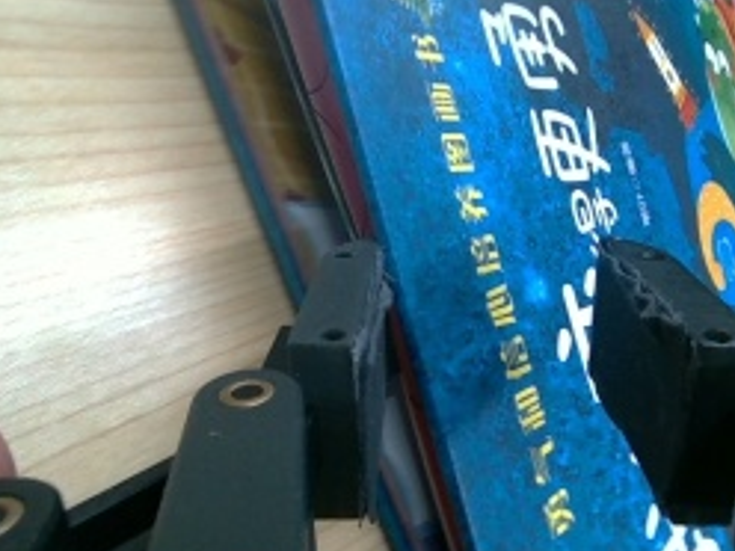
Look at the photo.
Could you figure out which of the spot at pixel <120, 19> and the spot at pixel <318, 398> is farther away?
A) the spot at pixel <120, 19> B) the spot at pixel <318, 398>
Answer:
A)
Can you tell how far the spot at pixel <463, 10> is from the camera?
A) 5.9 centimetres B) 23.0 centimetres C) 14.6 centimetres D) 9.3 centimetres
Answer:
C)
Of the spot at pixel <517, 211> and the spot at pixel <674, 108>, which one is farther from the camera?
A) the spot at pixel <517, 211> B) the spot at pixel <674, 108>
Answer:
B)
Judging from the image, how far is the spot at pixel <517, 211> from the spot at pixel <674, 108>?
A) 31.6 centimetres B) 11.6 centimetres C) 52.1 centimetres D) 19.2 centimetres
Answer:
B)
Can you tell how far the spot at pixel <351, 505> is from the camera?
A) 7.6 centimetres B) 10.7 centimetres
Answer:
A)
